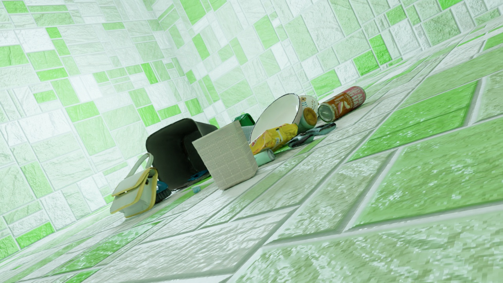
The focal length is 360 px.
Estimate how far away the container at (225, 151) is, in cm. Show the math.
Endpoints: (214, 130), (240, 182)
Real size ~ 11.5 cm
Apparent size = sqrt((240 - 214)**2 + (182 - 130)**2) = 58 px
Depth = focal length * real size / apparent size = 360 * 11.5 / 58 = 71.4 cm
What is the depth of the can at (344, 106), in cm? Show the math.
Endpoints: (318, 116), (364, 91)
Real size ~ 14.2 cm
Apparent size = sqrt((364 - 318)**2 + (116 - 91)**2) = 52 px
Depth = focal length * real size / apparent size = 360 * 14.2 / 52 = 98.3 cm
